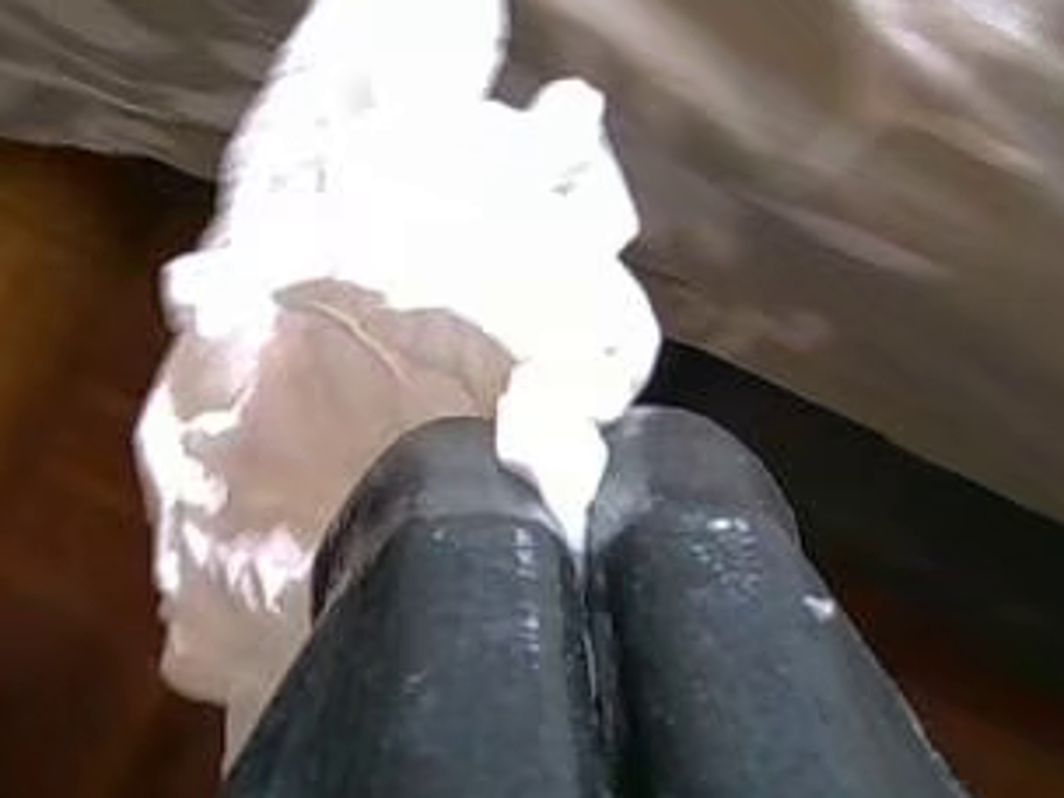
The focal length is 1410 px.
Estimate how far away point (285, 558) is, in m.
0.119
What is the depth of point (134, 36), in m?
0.406
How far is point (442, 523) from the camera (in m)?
0.069
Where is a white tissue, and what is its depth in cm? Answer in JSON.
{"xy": [407, 264], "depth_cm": 11.3}
